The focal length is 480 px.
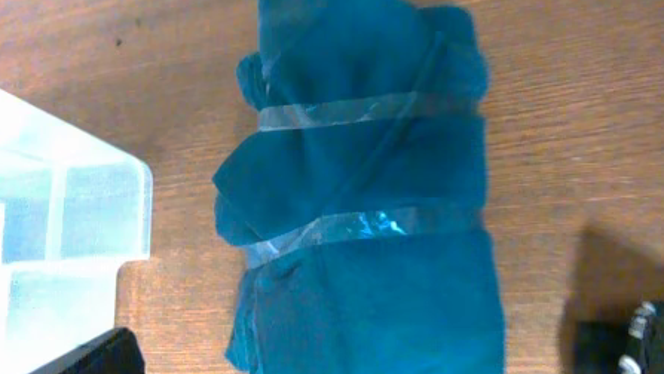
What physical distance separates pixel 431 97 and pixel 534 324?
128 millimetres

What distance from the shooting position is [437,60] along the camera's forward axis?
23.0cm

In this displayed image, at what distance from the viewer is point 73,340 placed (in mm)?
329

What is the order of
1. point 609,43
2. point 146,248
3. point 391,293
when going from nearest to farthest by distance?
1. point 391,293
2. point 609,43
3. point 146,248

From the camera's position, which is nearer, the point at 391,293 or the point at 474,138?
the point at 391,293

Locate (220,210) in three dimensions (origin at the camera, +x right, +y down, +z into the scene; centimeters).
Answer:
(-5.6, 1.2, 25.0)

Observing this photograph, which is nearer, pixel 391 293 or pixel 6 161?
pixel 391 293

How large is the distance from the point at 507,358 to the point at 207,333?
175 mm

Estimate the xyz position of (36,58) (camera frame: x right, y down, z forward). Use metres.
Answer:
(-0.230, -0.101, 0.392)

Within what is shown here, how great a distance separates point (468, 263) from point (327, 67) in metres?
0.117

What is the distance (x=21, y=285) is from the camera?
34.9 cm

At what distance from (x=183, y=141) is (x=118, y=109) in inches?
2.47

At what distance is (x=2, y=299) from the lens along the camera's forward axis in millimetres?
352

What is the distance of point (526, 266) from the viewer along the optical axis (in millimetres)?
248

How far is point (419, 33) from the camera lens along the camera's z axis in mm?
232

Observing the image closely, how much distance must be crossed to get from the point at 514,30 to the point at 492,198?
10.1cm

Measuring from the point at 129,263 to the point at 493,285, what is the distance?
23.4 cm

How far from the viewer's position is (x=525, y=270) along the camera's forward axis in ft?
0.814

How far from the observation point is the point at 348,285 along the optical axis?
0.210 m

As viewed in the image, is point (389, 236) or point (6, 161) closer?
point (389, 236)

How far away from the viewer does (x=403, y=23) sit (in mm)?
233

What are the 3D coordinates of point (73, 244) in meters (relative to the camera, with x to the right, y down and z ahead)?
(-0.175, 0.039, 0.343)

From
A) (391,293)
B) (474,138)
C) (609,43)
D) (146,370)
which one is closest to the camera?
(146,370)
